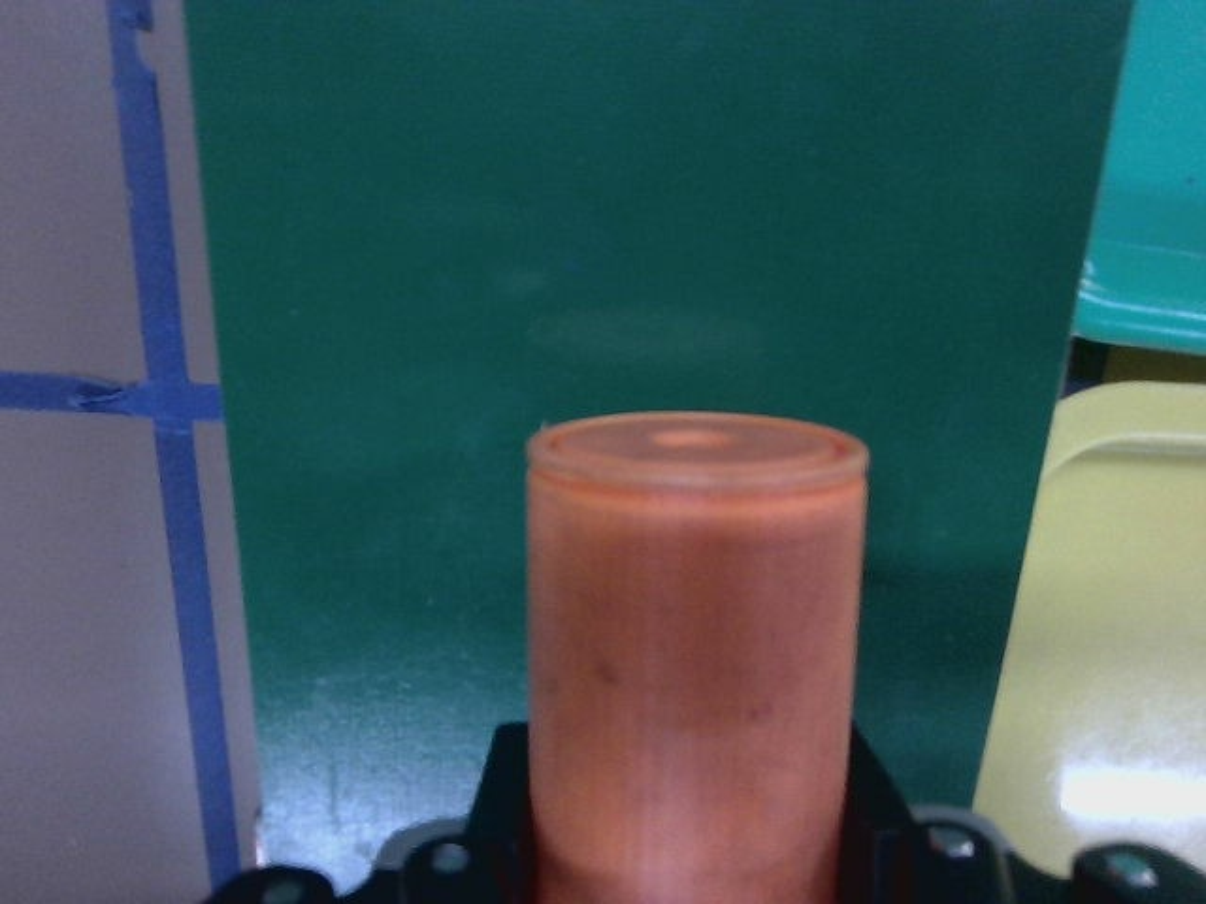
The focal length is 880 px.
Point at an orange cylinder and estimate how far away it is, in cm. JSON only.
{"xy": [698, 537], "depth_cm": 11.4}
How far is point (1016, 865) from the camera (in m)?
0.113
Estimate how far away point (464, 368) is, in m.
0.153
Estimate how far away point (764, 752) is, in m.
0.120
